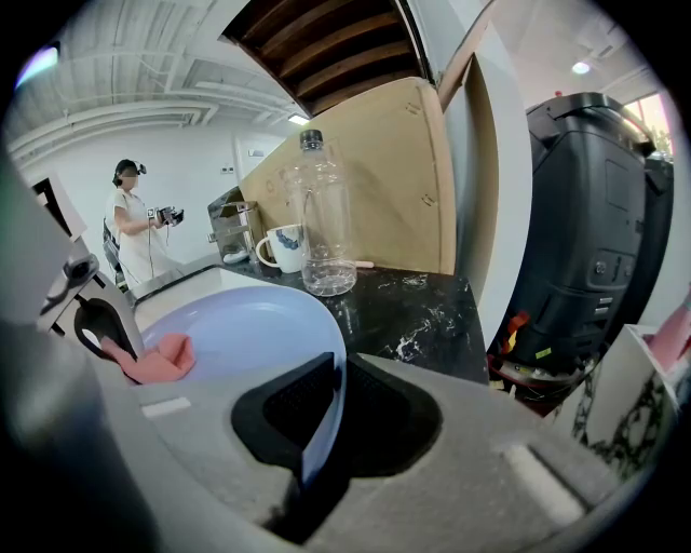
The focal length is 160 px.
Looking at this photo, would you say point column 363, row 267 is nearer to the camera than point column 432, row 172? True or false?
False
depth of point column 349, row 127
~7.6 inches
From where this photo was taken, how far away is point column 327, row 194?
~7.3 inches
